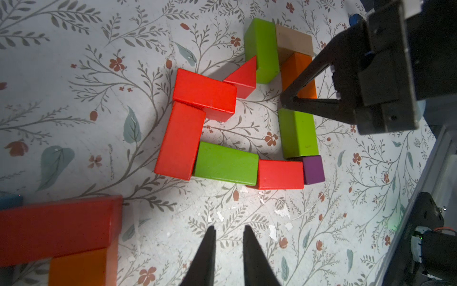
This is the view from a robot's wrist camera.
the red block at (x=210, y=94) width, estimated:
0.030 metres
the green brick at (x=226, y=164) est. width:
0.028 metres
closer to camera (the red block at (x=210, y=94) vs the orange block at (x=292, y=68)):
the red block
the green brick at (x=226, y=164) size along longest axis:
0.059 metres
